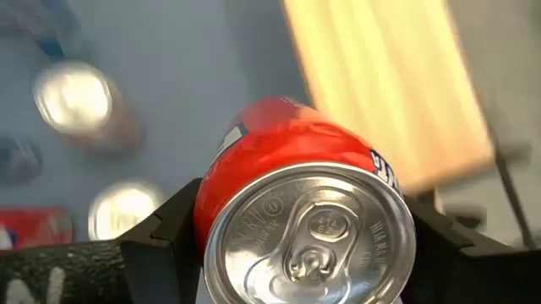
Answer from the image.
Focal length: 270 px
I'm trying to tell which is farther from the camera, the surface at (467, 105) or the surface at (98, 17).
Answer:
The surface at (98, 17).
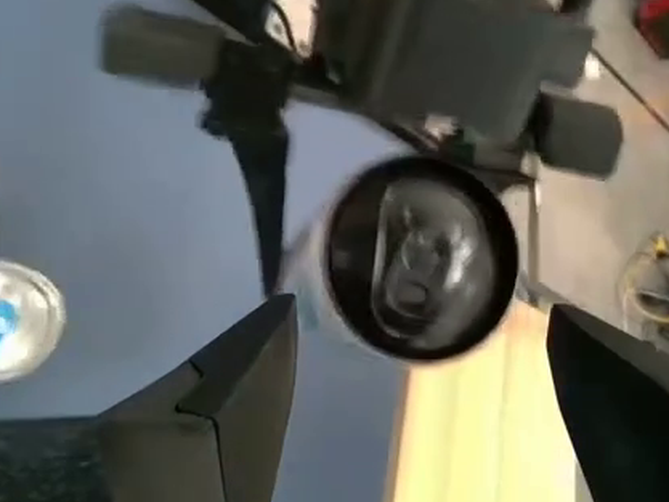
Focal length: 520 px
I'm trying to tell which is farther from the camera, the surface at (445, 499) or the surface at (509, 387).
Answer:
The surface at (509, 387).
